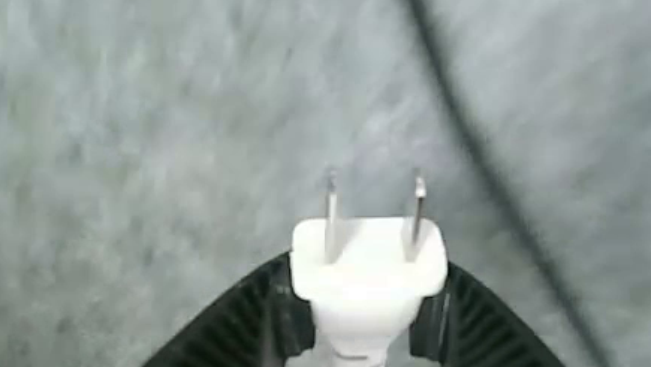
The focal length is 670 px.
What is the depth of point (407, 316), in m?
0.113
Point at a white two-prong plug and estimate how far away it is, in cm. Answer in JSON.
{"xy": [365, 271], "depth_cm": 11.1}
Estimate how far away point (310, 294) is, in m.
0.111
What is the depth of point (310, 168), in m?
0.163
